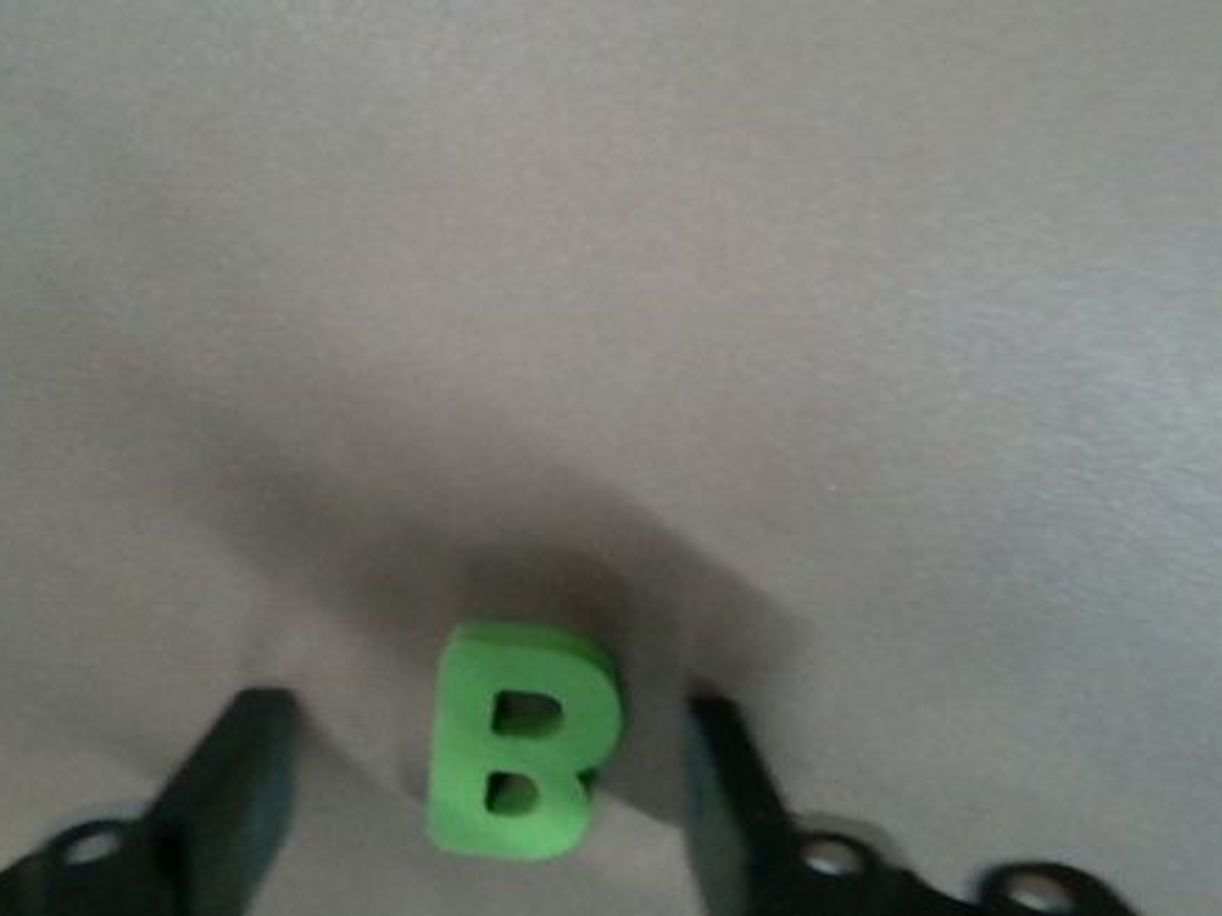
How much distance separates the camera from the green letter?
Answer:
approx. 14.8cm
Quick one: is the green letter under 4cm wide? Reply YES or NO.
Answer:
YES
